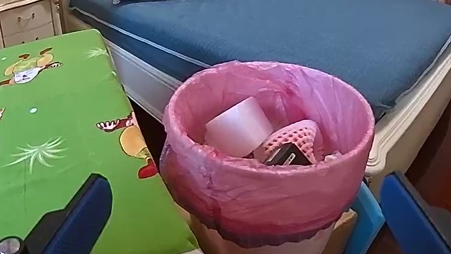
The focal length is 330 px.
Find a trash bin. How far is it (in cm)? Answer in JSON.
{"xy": [257, 209], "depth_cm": 28.3}
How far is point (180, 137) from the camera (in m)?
0.305
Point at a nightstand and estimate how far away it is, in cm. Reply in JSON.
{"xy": [28, 17], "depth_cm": 151.7}
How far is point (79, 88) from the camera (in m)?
0.430
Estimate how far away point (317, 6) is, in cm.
137.3
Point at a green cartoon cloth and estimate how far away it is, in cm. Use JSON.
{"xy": [57, 110], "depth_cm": 37.4}
